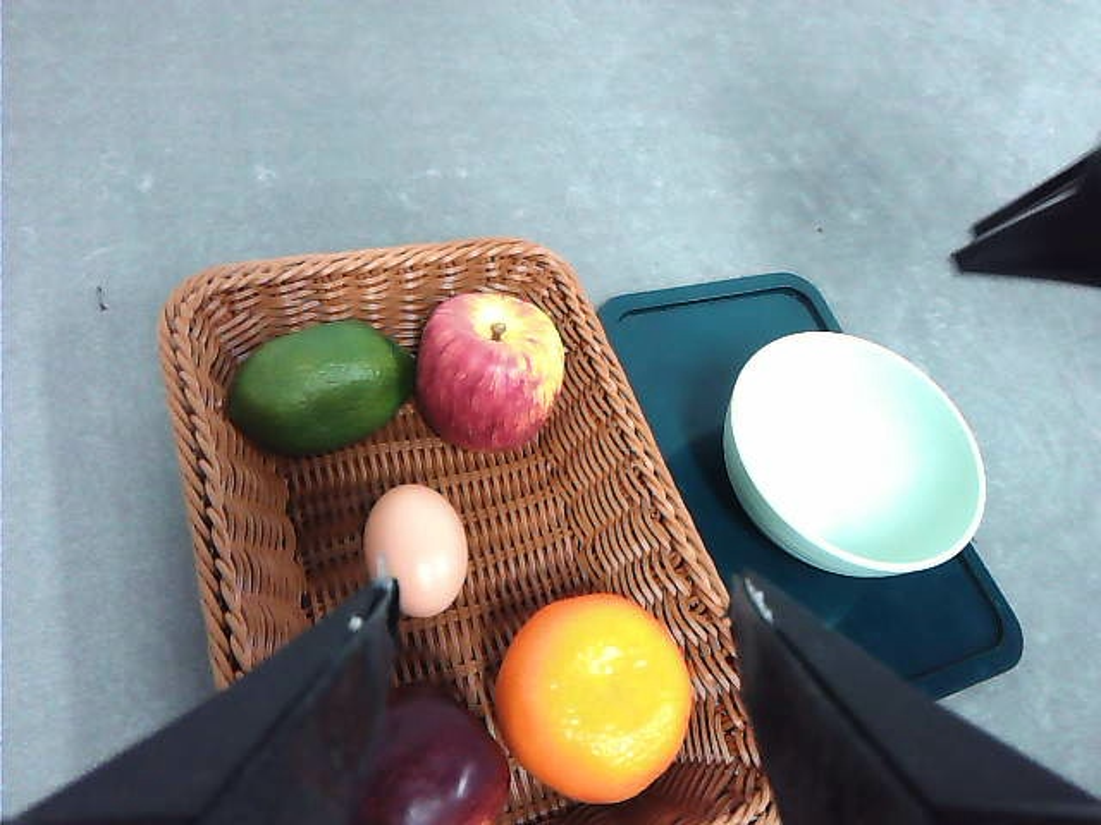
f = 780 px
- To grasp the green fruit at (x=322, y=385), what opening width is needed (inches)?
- about 2.2 in
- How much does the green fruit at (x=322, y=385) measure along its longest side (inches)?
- about 3.3 in
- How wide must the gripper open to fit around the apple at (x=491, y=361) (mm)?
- about 67 mm
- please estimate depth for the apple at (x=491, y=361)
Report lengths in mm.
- about 348 mm
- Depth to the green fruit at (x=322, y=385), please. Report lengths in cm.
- about 34.4 cm
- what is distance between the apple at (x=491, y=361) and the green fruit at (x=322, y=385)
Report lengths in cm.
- about 7.5 cm
